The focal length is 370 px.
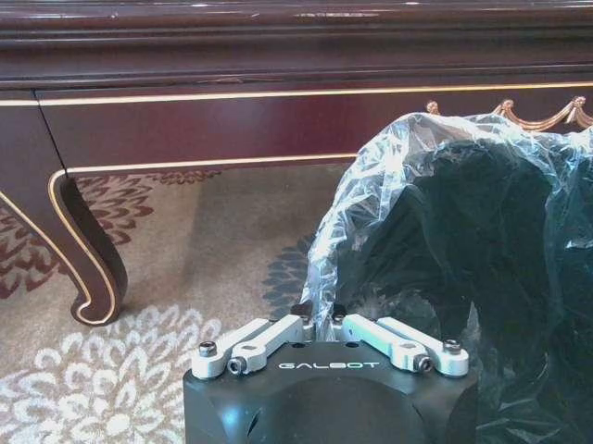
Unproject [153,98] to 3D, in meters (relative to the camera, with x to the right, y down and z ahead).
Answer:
(-0.176, -0.157, 0.443)

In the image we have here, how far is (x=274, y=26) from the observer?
1.270 ft

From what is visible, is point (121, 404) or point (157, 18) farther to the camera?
point (121, 404)

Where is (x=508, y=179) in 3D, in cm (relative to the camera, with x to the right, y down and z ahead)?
(12.3, -2.8, 21.2)

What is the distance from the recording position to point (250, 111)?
0.463 metres

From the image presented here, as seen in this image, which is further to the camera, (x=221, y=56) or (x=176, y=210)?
(x=176, y=210)

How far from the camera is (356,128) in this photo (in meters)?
0.487

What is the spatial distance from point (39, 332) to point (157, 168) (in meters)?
0.435

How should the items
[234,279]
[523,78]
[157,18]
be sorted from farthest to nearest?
[234,279], [523,78], [157,18]

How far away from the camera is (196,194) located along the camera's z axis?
1.059m

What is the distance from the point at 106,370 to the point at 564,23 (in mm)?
819

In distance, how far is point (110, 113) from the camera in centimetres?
44.8

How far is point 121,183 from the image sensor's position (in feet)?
3.596

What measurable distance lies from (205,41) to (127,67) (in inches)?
3.79

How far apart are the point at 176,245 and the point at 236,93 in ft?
1.732

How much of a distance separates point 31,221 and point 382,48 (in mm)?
551

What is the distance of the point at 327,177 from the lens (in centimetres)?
112.1

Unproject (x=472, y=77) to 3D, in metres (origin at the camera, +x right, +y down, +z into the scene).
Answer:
(0.221, -0.190, 0.457)

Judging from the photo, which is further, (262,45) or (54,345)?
(54,345)

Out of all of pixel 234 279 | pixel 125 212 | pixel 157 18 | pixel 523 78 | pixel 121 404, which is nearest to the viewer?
pixel 157 18

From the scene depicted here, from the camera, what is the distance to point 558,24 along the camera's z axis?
1.366 ft

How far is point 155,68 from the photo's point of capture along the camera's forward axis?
41.5 centimetres

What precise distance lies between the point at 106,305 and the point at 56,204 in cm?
22.2
